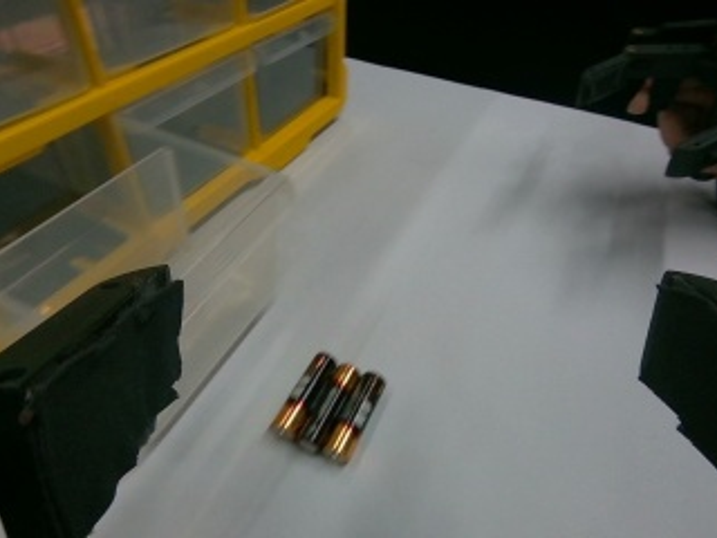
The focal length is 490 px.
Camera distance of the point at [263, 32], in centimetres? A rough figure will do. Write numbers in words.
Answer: thirty-five centimetres
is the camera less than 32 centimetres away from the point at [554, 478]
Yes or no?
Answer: yes
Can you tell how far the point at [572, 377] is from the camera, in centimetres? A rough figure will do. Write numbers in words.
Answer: twenty-eight centimetres
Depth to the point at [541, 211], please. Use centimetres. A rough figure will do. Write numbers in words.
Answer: forty centimetres
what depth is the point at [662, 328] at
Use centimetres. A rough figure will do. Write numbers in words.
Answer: eight centimetres
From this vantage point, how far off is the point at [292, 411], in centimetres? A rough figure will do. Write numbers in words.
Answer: twenty-four centimetres
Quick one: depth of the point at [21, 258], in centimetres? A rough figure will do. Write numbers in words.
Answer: twenty centimetres
